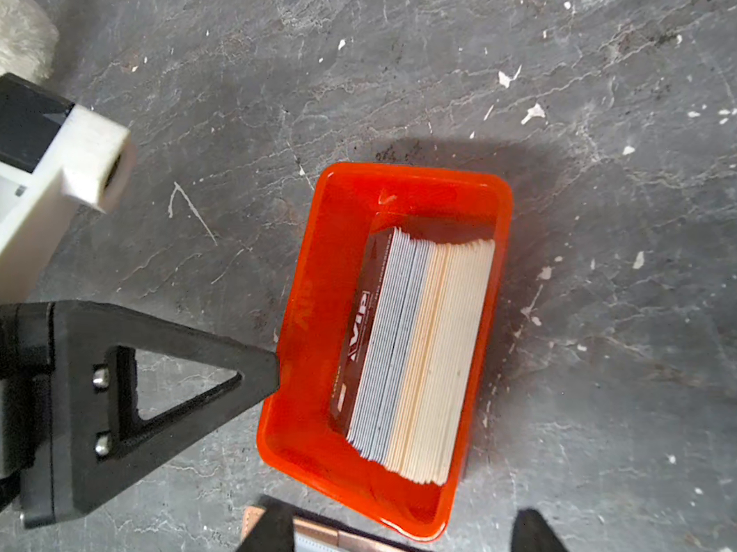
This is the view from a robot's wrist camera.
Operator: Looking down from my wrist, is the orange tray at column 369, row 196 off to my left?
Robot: yes
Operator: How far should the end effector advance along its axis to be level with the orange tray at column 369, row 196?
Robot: 156 millimetres
